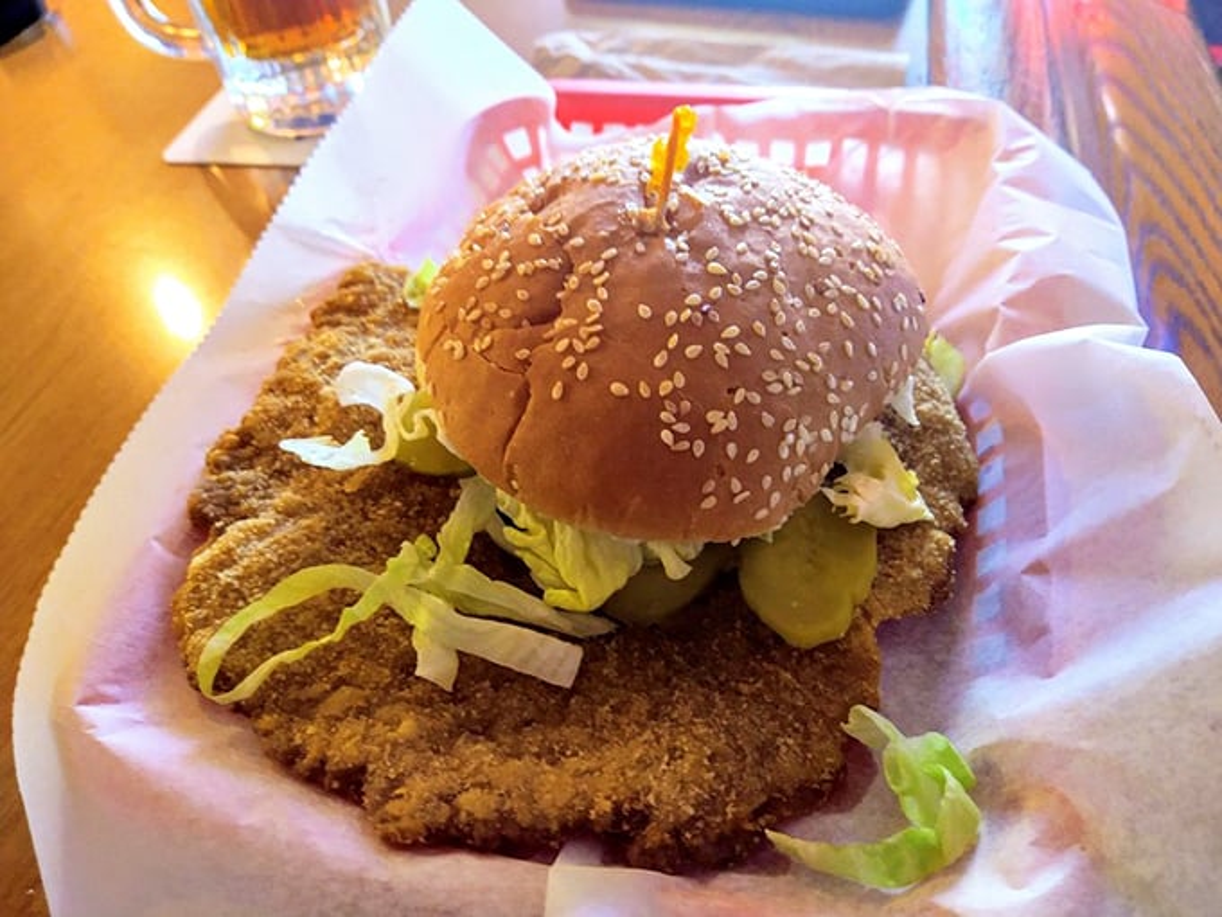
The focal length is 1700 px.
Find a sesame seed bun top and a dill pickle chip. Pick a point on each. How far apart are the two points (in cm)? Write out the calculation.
Sesame seed bun top: at (667, 342), depth ≈ 36.7 cm
Dill pickle chip: at (809, 574), depth ≈ 39.1 cm
Gap across the image ≈ 6.2 cm
Depth gap = 39.1 − 36.7 = 2.4 cm
Straight-line distance = √(gap across the image² + depth gap²) = √(6.2² + 2.4²) = 6.6 cm
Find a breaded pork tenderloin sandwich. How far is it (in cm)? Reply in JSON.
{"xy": [590, 515], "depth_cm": 37.1}
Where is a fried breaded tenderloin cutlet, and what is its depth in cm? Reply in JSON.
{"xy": [502, 729], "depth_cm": 38.0}
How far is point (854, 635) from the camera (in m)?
0.393
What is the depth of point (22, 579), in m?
0.423
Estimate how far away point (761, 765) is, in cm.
37.3
